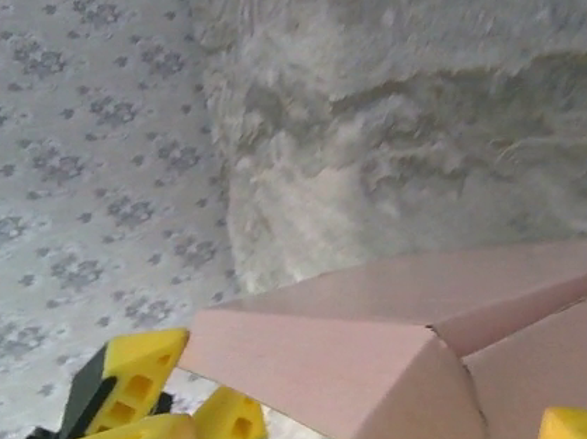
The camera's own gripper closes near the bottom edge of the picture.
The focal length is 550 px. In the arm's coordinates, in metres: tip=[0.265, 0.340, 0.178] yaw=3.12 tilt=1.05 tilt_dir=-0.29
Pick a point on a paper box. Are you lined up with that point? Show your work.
Paper box: pixel (427, 359)
Where the gripper would land if lowered vertically: (489, 394)
Gap right in the picture: about -0.009 m
Gap up in the picture: about 0.007 m
Picture right, in the arm's axes = (cos(yaw), sin(yaw)) = (cos(3.12), sin(3.12)) = (-1.000, 0.022)
Picture up, in the arm's axes = (-sin(yaw), cos(yaw)) = (-0.022, -1.000)
Move = gap right * picture right + gap up * picture up = -0.009 * (-1.000, 0.022) + 0.007 * (-0.022, -1.000) = (0.009, -0.007) m
New position = tip + move = (0.265, 0.340) + (0.009, -0.007) = (0.274, 0.333) m
Length of the move = sqrt(0.009^2 + (-0.007)^2) = 0.011 m
Lined up (within 0.02 m)? 0.011 < 0.02, so yes
